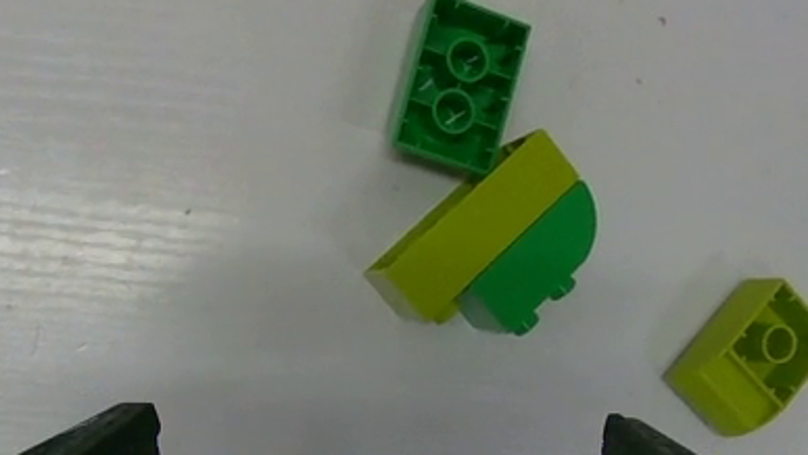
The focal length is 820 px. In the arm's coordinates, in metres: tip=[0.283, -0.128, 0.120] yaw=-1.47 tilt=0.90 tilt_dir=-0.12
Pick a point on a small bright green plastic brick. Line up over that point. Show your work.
Small bright green plastic brick: at (763, 345)
Spot straight below the gripper: (295, 386)
Error right in the image ≈ 0.151 m
Error up in the image ≈ 0.013 m
Image right, in the arm's axes = (cos(yaw), sin(yaw)) = (cos(-1.47), sin(-1.47)) = (0.101, -0.995)
Image up, in the arm's axes = (-sin(yaw), cos(yaw)) = (0.995, 0.101)
Move = error right × image right + error up × image up = 0.151 × (0.101, -0.995) + 0.013 × (0.995, 0.101) = (0.028, -0.149) m
Goal = tip + move = (0.283, -0.128) + (0.028, -0.149) = (0.311, -0.277) m
Distance to move = √(0.028² + (-0.149)²) = 0.152 m
Lined up to begin with (within 0.02 m)? 0.152 ≥ 0.02, so no
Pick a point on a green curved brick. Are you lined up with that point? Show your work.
Green curved brick: at (535, 272)
Spot straight below the gripper: (295, 386)
Error right in the image ≈ 0.065 m
Error up in the image ≈ 0.035 m
Image right, in the arm's axes = (cos(yaw), sin(yaw)) = (cos(-1.47), sin(-1.47)) = (0.101, -0.995)
Image up, in the arm's axes = (-sin(yaw), cos(yaw)) = (0.995, 0.101)
Move = error right × image right + error up × image up = 0.065 × (0.101, -0.995) + 0.035 × (0.995, 0.101) = (0.041, -0.061) m
Goal = tip + move = (0.283, -0.128) + (0.041, -0.061) = (0.324, -0.189) m
Distance to move = √(0.041² + (-0.061)²) = 0.073 m
Lined up (within 0.02 m)? 0.073 ≥ 0.02, so no
